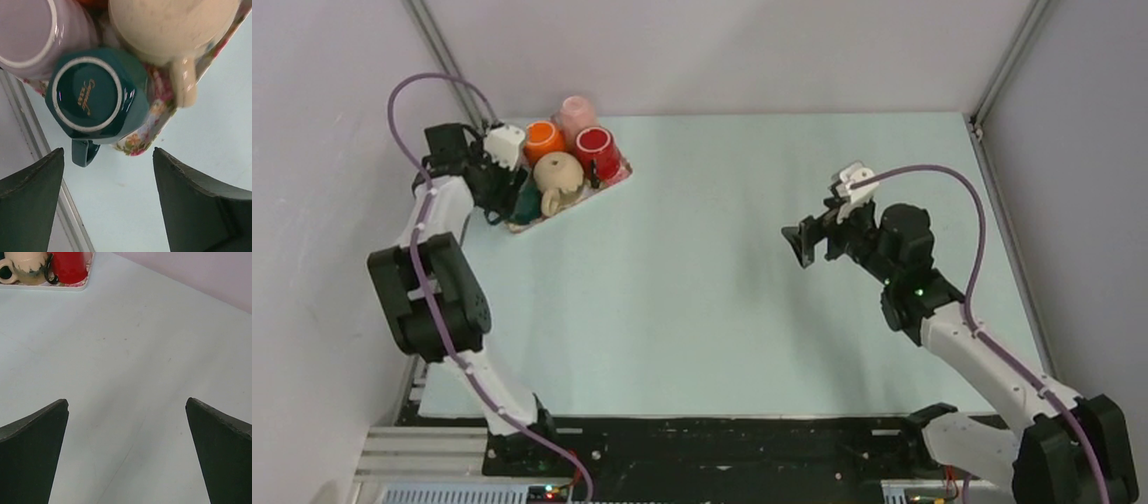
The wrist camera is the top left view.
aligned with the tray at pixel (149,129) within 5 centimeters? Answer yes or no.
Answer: no
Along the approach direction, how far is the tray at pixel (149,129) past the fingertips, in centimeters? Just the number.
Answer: 6.7
